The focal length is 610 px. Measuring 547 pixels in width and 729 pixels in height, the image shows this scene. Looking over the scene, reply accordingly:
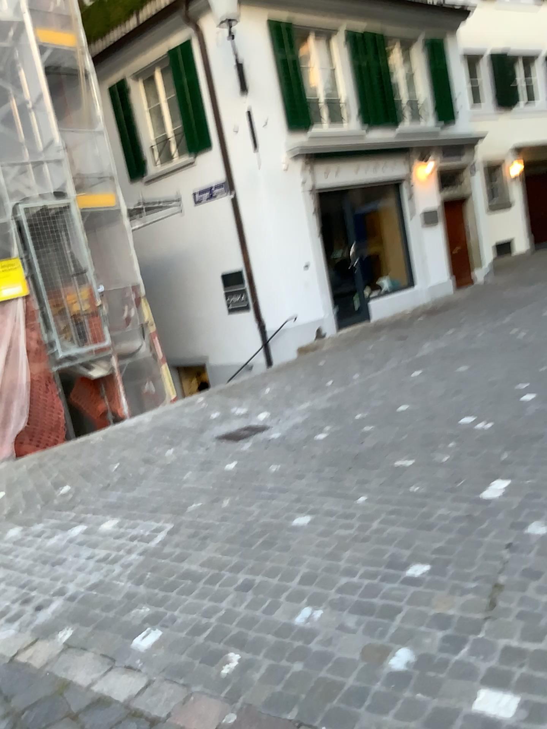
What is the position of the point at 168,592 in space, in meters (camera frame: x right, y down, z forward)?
(-0.48, 1.10, 2.81)

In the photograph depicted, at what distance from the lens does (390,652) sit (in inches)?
81.3

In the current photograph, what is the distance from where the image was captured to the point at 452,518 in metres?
2.92

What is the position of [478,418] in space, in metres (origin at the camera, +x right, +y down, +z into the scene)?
(1.47, 0.44, 4.32)

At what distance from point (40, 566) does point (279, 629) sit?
1.71 metres

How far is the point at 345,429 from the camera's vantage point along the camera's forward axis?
4.77m

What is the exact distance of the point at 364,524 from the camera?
10.0ft

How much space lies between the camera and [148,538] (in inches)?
137

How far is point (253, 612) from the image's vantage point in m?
2.49

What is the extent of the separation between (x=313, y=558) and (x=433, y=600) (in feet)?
2.19

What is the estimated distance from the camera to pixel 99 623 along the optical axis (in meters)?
2.66

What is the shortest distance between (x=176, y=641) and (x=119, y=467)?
105 inches

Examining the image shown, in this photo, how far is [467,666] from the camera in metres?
1.92

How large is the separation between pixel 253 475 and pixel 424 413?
1.48 m

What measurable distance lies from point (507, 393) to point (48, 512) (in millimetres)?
3543

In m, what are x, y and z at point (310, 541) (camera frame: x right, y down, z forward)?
(0.19, 0.91, 2.99)

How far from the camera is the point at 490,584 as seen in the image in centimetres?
233
